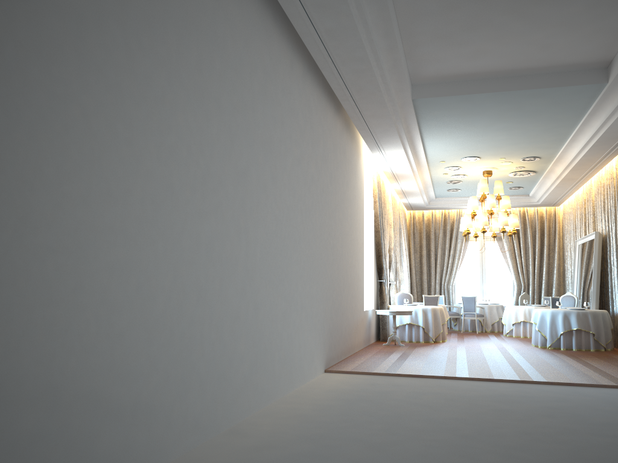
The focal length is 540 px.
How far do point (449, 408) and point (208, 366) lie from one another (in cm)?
269

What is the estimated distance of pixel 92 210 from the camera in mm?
2923

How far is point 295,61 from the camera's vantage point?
6.71 metres

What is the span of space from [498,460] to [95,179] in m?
3.29

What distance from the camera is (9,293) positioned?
2375 millimetres

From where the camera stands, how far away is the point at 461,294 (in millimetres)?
24736

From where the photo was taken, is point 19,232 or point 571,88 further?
point 571,88

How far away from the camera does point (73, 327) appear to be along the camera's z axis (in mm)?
2770

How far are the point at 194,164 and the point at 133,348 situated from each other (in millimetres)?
1485

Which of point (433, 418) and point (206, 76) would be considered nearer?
point (206, 76)

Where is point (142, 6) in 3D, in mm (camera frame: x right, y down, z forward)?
(-1068, -1443, 3436)

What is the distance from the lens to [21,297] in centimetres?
244

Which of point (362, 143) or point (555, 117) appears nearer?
point (555, 117)

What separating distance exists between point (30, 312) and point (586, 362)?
9286 mm

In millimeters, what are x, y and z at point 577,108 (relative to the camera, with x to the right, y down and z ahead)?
(4574, -2104, 9125)

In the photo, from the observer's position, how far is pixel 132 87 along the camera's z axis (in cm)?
331

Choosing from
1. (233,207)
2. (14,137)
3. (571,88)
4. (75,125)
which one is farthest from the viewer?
(571,88)

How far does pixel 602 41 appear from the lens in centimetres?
724

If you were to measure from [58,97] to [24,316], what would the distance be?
109cm

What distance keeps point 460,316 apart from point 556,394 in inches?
415

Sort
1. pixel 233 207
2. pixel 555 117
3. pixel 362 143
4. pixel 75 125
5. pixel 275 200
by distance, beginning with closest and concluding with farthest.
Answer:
pixel 75 125
pixel 233 207
pixel 275 200
pixel 555 117
pixel 362 143

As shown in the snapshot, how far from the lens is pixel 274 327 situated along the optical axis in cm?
579

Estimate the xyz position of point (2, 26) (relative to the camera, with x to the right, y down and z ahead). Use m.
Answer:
(-1.35, -0.91, 2.36)
